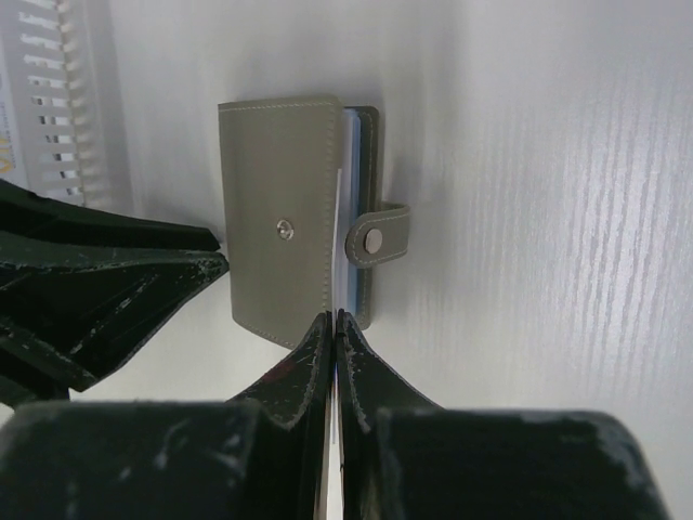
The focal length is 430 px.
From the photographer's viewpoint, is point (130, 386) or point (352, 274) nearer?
point (352, 274)

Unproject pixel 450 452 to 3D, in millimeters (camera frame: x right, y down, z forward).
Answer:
(8, 14, 32)

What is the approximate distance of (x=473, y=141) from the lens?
174 millimetres

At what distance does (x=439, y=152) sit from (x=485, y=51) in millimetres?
42

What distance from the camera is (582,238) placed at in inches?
6.65

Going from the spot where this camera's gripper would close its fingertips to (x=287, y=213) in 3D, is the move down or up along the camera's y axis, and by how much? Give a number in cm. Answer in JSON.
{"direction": "up", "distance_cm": 4.1}

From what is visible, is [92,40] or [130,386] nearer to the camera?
[92,40]

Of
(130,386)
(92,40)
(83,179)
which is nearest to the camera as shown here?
(92,40)

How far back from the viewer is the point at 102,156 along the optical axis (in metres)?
0.24

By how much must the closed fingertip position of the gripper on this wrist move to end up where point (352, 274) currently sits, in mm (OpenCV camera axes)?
(6, -16, 31)

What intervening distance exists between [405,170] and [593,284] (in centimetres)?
9.1

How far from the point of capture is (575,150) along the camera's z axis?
0.16 m

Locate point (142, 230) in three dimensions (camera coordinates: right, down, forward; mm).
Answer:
(-98, -16, 202)

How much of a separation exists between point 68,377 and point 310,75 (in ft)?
0.56

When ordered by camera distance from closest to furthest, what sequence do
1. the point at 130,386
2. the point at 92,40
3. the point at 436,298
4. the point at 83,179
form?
the point at 436,298 < the point at 92,40 < the point at 83,179 < the point at 130,386

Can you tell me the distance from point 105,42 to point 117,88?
0.02 meters

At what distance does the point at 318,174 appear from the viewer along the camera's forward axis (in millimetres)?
159

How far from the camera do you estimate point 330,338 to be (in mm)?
116

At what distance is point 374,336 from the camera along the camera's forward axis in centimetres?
21.2

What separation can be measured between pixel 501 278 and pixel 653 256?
0.06 m

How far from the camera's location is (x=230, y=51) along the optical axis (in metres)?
0.20

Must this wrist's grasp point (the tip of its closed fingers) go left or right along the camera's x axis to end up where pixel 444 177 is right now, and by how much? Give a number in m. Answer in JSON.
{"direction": "right", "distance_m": 0.046}

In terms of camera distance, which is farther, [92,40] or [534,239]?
[92,40]

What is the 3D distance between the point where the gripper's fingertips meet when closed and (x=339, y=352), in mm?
45

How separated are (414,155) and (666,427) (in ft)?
0.51

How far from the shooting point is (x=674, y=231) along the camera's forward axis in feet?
0.52

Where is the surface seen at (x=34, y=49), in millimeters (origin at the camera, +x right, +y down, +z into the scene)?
(-164, -113, 221)
